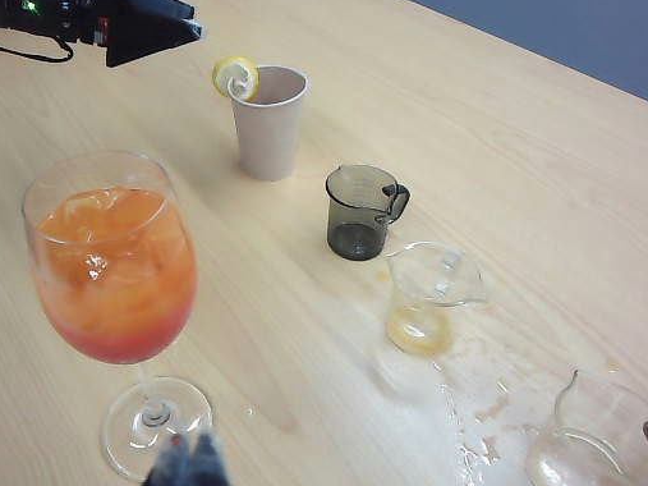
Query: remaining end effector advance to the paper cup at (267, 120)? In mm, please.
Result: 428 mm more.
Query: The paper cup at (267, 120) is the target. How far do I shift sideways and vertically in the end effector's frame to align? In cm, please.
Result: Go 1.8 cm right and 11.6 cm down.
